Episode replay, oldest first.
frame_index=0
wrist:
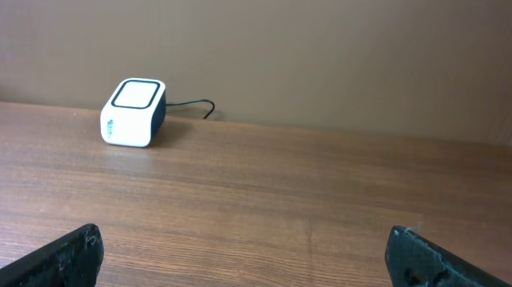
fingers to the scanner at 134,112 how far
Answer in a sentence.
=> The distance separating the scanner at 134,112 from the fingertips is 0.447 m.
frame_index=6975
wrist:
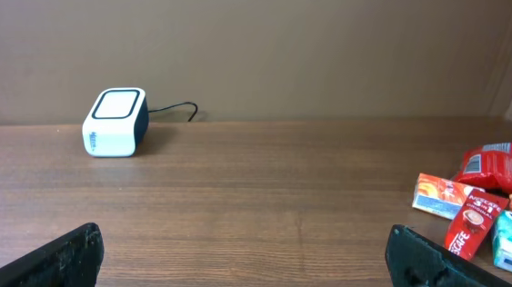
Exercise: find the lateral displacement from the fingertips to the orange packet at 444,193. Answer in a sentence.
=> The left-right offset of the orange packet at 444,193 with respect to the end effector is 0.244 m to the right.
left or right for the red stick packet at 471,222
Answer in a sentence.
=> The red stick packet at 471,222 lies to the gripper's right.
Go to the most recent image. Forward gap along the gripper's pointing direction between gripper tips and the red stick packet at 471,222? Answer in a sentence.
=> In the gripper's forward direction, the gap from the tips to the red stick packet at 471,222 measures 0.176 m.
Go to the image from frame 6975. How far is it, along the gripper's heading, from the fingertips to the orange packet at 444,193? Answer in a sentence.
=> Ignoring sideways offset, the orange packet at 444,193 is ahead of the fingertips along the approach axis by 0.225 m.
